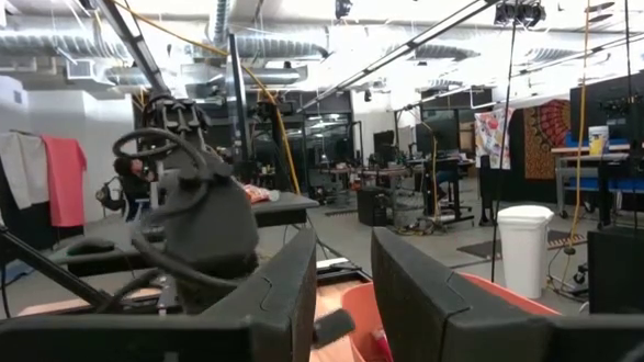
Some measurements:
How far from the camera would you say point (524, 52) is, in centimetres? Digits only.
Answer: 477.8
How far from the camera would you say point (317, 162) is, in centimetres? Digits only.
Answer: 547.6
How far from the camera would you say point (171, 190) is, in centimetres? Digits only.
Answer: 23.9
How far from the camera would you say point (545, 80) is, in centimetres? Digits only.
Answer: 495.1
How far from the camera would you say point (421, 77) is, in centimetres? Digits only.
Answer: 525.5
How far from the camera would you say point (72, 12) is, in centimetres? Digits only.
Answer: 356.7
